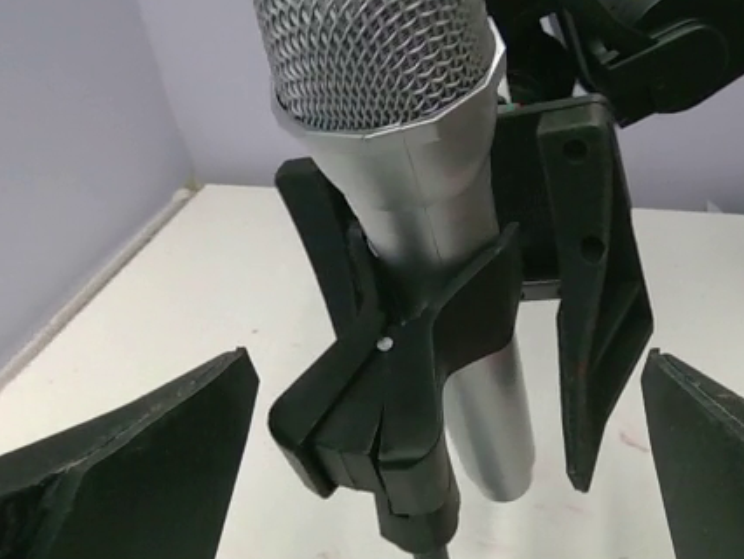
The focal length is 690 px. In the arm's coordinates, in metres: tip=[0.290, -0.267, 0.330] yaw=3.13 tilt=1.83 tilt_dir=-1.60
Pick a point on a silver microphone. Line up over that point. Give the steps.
Silver microphone: at (379, 37)
Going straight down, the gripper lands: below the picture
Error right in the picture ≈ -0.006 m
Error up in the picture ≈ 0.017 m
Picture right, in the arm's axes = (cos(yaw), sin(yaw)) = (cos(3.13), sin(3.13)) = (-1.000, 0.012)
Picture up, in the arm's axes = (-sin(yaw), cos(yaw)) = (-0.012, -1.000)
Move = error right × picture right + error up × picture up = -0.006 × (-1.000, 0.012) + 0.017 × (-0.012, -1.000) = (0.006, -0.017) m
Target = tip + move = (0.290, -0.267) + (0.006, -0.017) = (0.296, -0.284) m
Distance to move = √(0.006² + (-0.017)²) = 0.018 m
Lined up before moving (within 0.02 m)? 0.018 < 0.02, so yes
